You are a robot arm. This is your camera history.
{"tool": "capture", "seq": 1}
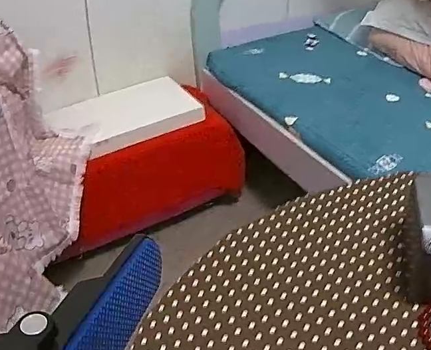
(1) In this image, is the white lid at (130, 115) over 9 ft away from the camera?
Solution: Nope
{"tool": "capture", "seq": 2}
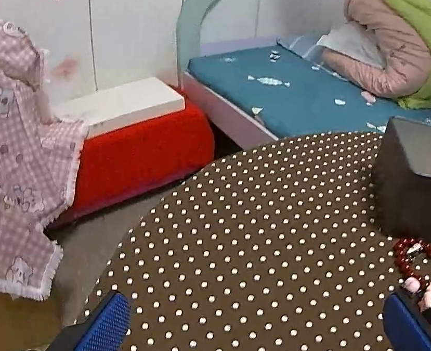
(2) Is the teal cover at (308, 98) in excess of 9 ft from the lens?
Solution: Nope
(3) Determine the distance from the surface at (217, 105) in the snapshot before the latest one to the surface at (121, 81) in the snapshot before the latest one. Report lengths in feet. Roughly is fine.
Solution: They're about 1 ft apart.
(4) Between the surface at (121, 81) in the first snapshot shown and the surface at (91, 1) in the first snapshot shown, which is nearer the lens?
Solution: Closer: the surface at (91, 1) in the first snapshot shown
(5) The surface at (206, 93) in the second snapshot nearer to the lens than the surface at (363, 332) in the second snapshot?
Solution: Nope
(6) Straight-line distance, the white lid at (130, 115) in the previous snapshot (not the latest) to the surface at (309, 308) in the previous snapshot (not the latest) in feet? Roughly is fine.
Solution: My estimate is 3 ft.
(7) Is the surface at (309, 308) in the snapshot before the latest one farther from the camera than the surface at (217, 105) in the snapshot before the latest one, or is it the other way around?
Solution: My answer is the surface at (217, 105) in the snapshot before the latest one.
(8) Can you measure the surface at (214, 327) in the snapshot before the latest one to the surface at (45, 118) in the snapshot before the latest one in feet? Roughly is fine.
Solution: Approximately 4 ft.
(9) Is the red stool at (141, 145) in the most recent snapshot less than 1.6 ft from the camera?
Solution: Nope
